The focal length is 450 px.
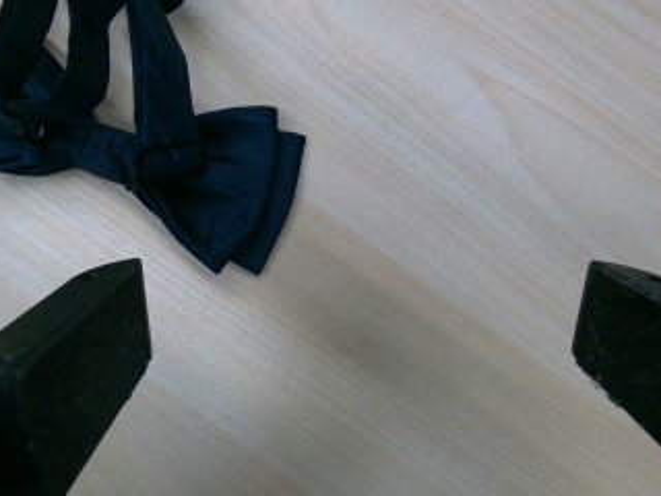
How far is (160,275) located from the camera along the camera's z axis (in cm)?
15.2

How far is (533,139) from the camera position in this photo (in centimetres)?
15.6

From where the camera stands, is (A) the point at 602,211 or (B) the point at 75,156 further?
(A) the point at 602,211

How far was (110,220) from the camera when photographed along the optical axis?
0.152 m

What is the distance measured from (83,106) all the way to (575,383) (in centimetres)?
18.3

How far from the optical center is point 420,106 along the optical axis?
0.507ft

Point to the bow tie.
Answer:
(120,156)

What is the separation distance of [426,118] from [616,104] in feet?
0.218

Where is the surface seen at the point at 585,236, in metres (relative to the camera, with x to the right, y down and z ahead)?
(0.088, -0.004, 0.156)

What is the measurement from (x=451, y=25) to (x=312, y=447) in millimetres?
153

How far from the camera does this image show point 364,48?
154 millimetres

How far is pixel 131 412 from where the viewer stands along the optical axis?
0.496ft

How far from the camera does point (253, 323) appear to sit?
0.501ft

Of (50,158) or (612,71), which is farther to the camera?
(612,71)

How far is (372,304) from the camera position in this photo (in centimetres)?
15.4

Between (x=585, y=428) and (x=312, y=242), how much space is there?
0.113 meters

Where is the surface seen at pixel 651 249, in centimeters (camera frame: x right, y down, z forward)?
(11.1, 0.0, 15.6)
